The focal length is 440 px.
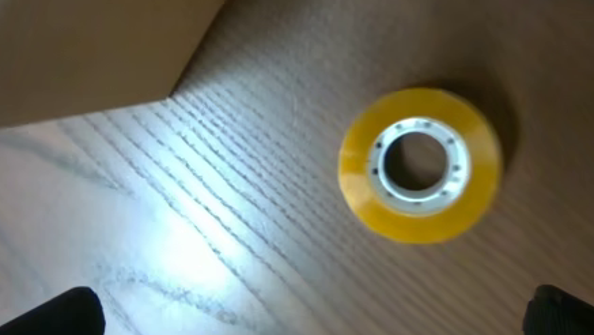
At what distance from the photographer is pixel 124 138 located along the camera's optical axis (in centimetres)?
19.9

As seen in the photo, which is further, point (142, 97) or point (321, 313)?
point (321, 313)

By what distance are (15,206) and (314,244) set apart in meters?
0.151

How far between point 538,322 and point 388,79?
0.339ft

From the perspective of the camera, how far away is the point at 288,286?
0.197m

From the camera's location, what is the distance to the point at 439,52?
0.529 ft

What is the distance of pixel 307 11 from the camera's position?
0.551 ft

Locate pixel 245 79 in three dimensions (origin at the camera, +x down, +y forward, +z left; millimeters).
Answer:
(-36, 180, 21)

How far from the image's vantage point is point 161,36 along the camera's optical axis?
148mm

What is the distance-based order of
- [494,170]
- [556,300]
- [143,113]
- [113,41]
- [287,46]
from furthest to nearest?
[143,113] → [287,46] → [494,170] → [113,41] → [556,300]

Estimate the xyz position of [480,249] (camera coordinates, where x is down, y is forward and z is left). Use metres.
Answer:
(0.033, 0.175, -0.073)

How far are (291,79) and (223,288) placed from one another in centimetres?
10.0

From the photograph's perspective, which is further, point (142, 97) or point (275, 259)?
point (275, 259)

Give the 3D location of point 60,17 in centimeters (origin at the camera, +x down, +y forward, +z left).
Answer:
(-3.5, 10.3, 5.5)

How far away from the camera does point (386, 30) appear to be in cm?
16.4

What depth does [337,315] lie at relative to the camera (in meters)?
0.196

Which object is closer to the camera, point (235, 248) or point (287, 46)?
point (287, 46)

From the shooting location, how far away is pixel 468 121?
151 mm

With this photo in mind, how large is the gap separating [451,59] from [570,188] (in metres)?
0.066

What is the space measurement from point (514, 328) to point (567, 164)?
0.071m

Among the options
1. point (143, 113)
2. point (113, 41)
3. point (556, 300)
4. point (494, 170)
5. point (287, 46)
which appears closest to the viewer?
point (556, 300)

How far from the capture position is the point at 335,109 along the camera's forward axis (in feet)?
0.573

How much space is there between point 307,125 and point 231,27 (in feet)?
0.163
